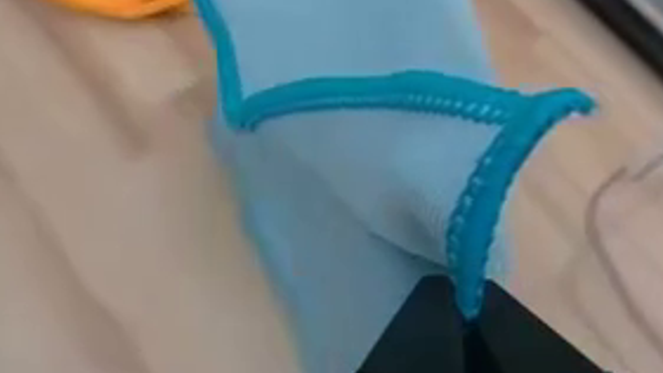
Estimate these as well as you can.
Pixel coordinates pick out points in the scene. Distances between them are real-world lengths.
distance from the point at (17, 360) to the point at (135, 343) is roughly 2.7 inches
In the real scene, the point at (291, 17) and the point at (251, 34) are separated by 0.4 inches, point to point.
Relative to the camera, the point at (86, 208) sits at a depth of 20.1 inches.
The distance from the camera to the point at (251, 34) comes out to 6.5 inches.
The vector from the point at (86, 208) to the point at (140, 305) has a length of 3.0 inches.
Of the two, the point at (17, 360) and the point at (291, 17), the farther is the point at (17, 360).
